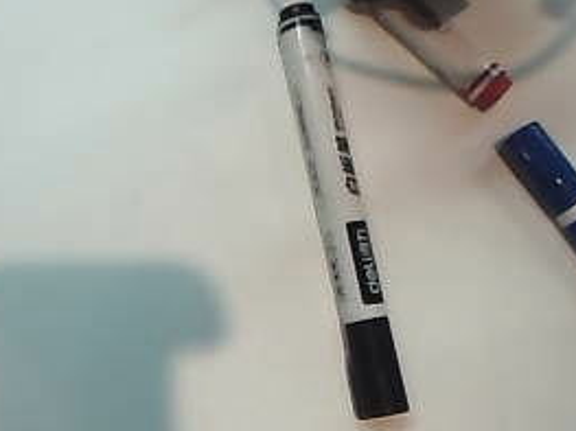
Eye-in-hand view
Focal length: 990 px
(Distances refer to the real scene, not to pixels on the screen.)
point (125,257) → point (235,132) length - 5.8cm
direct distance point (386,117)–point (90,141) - 10.5cm
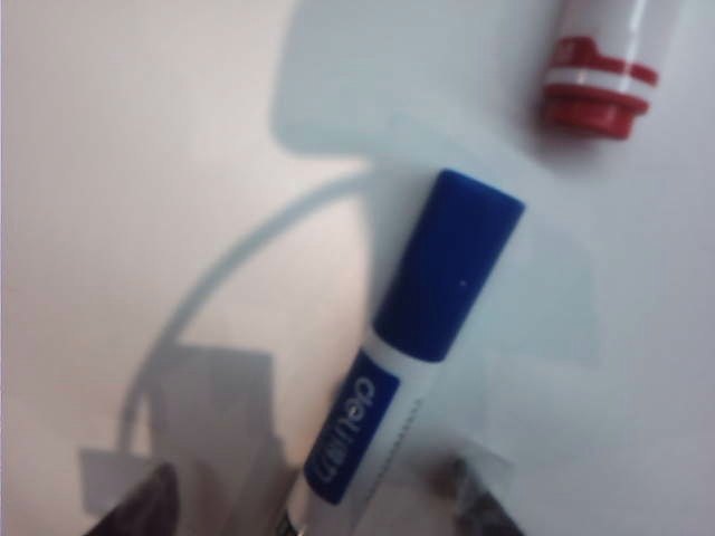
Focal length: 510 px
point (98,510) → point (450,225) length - 11.1cm
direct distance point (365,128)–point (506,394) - 5.7cm
